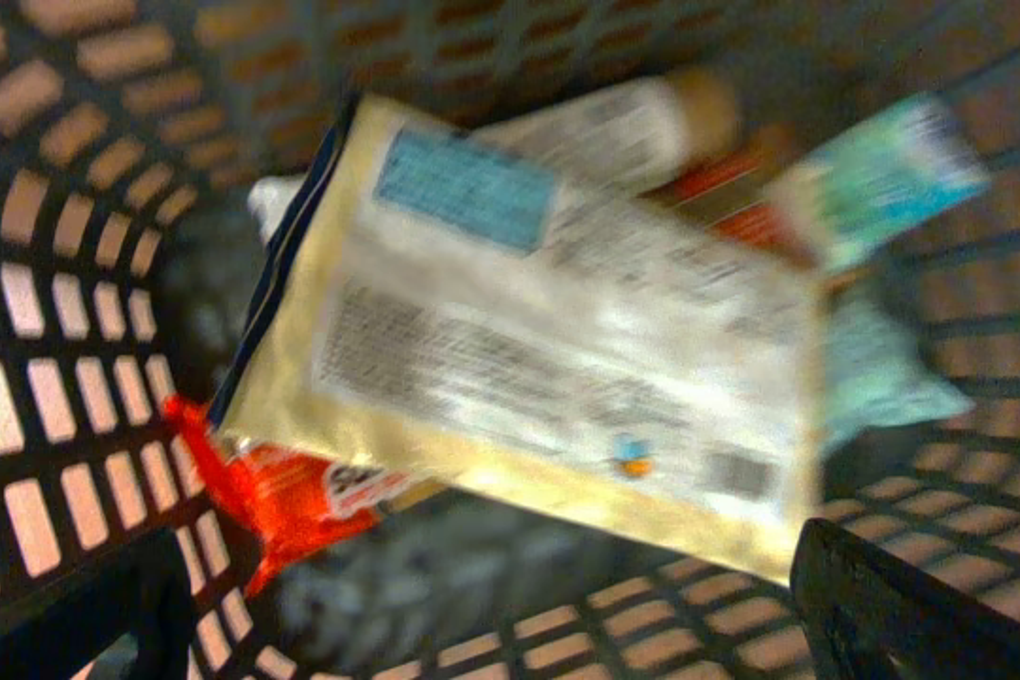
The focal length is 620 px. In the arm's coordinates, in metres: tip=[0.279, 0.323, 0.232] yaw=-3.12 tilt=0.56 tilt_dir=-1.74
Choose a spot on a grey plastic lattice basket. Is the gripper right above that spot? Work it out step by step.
Grey plastic lattice basket: pixel (91, 114)
Going straight down, the gripper lands at: (453, 475)
Error right in the image ≈ -0.119 m
Error up in the image ≈ 0.115 m
Image right, in the arm's axes = (cos(yaw), sin(yaw)) = (cos(-3.12), sin(-3.12)) = (-1.000, -0.022)
Image up, in the arm's axes = (-sin(yaw), cos(yaw)) = (0.022, -1.000)
Move = error right × image right + error up × image up = -0.119 × (-1.000, -0.022) + 0.115 × (0.022, -1.000) = (0.122, -0.112) m
New position = tip + move = (0.279, 0.323) + (0.122, -0.112) = (0.401, 0.211) m
Distance to move = √(0.122² + (-0.112)²) = 0.166 m
Lined up (within 0.02 m)? 0.166 ≥ 0.02, so no
